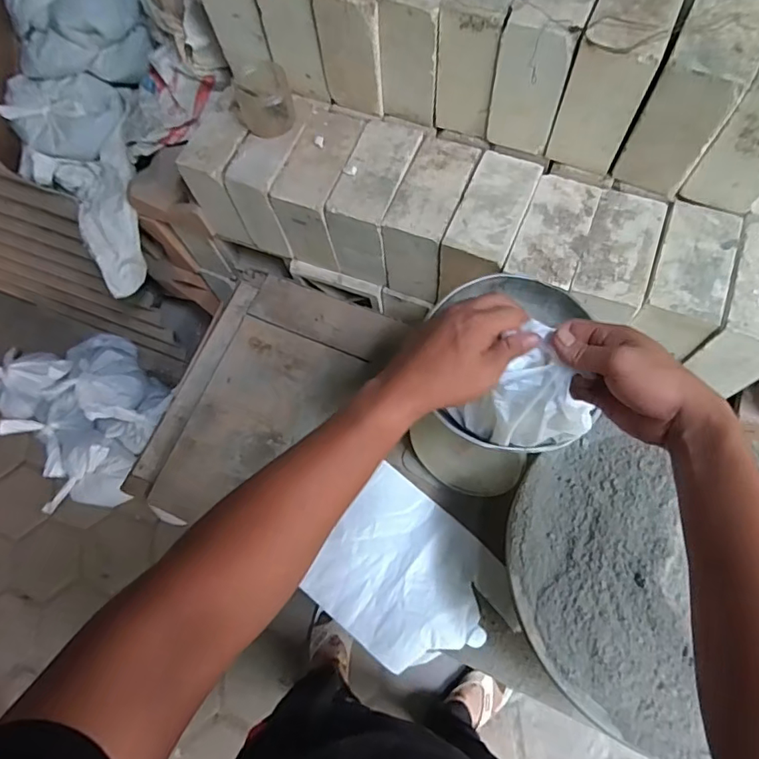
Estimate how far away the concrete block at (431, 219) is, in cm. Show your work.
Opposite edges: (447, 140), (398, 293)
Actual span ≈ 28.7 cm
Apparent span = √((447 - 398)² + (293 - 140)²) = 161 px
Focal length ≈ 520 px
Distance = focal length · actual span / apparent span = 520 · 28.7 / 161 = 92.7 cm
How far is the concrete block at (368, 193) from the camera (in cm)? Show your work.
Opposite edges: (388, 121), (349, 276)
Actual span ≈ 28.8 cm
Apparent span = √((388 - 349)² + (276 - 121)²) = 160 px
Distance = focal length · actual span / apparent span = 520 · 28.8 / 160 = 93.6 cm
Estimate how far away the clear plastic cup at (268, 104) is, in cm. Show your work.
Opposite edges: (264, 60), (264, 138)
Actual span ≈ 13.0 cm
Apparent span = 138 - 60 = 78 px
Distance = focal length · actual span / apparent span = 520 · 13.0 / 78 = 86.7 cm
